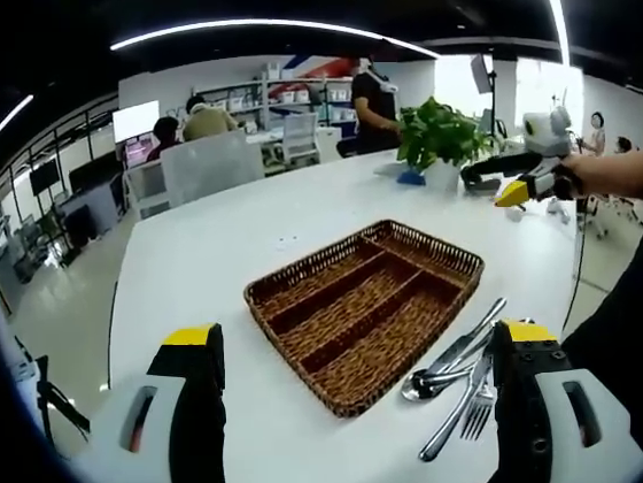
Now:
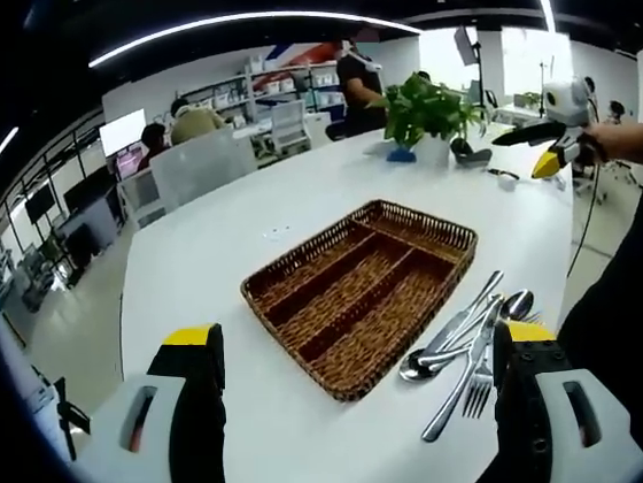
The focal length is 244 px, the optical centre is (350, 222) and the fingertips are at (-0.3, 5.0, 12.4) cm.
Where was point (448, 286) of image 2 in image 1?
[454, 310]
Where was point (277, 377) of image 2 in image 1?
[277, 385]
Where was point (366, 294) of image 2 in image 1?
[373, 312]
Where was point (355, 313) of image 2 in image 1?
[359, 329]
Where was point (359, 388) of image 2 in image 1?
[362, 403]
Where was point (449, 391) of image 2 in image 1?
[448, 412]
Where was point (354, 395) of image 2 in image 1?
[354, 410]
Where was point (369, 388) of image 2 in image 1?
[369, 404]
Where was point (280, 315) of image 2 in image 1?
[283, 325]
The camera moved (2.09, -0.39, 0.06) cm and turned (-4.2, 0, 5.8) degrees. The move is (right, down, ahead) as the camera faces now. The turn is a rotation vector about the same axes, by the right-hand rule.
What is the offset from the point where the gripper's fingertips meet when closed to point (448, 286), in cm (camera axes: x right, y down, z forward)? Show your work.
Same point in image 1: (454, 310)
Lens distortion: too large to triangulate
Depth by eye ≈ 33.1 cm
Right of the camera ≈ 14.4 cm
Down from the camera ≈ 9.5 cm
From the fingertips = (right, down, depth) - fingertips = (14.4, 9.5, 33.1) - (-0.3, 5.0, 12.4) = (14.7, 4.5, 20.7) cm
Between the fingers? no
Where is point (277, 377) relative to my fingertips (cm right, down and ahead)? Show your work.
Same point in image 1: (277, 385)
Lens distortion: too large to triangulate
Depth by eye ≈ 26.6 cm
Right of the camera ≈ -9.8 cm
Down from the camera ≈ 20.7 cm
From the fingertips = (right, down, depth) - fingertips = (-9.8, 20.7, 26.6) - (-0.3, 5.0, 12.4) = (-9.5, 15.7, 14.2) cm
Between the fingers? no
